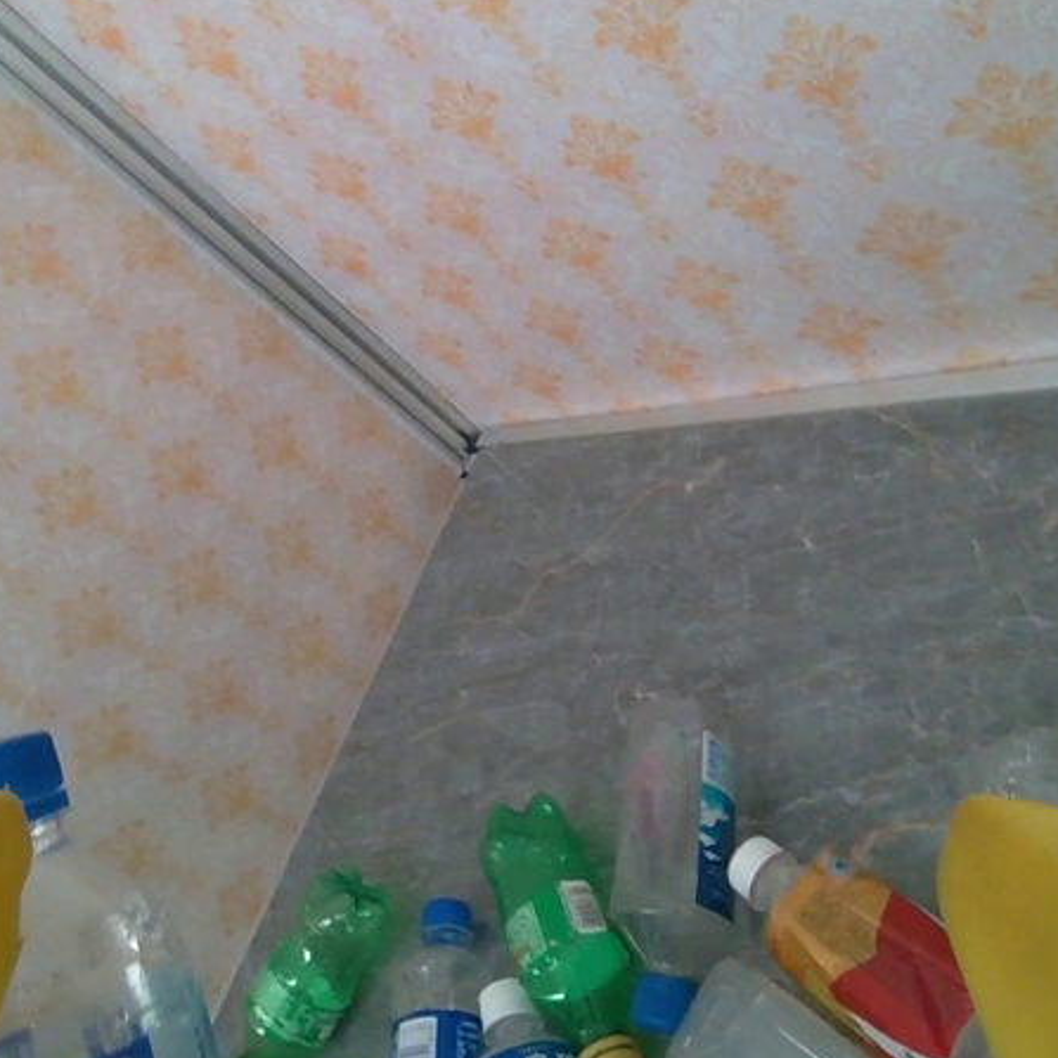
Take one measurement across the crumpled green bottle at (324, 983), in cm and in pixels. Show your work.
Actual size ≈ 6.3 cm
Edge pixels: (272, 952), (355, 1002)
Size in the image = √((355 − 272)² + (1002 − 952)²) = 97 px
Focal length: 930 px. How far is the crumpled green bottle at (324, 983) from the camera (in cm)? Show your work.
Depth = focal length × actual size ÷ size in the image = 930 × 6.3 ÷ 97 = 60.4 cm
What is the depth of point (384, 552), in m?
0.91
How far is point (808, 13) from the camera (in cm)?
44.4
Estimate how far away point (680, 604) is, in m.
0.62
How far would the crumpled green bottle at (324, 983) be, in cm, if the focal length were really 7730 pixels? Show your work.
Depth = focal length × actual size ÷ size in the image = 7730 × 6.3 ÷ 97 = 502.1 cm
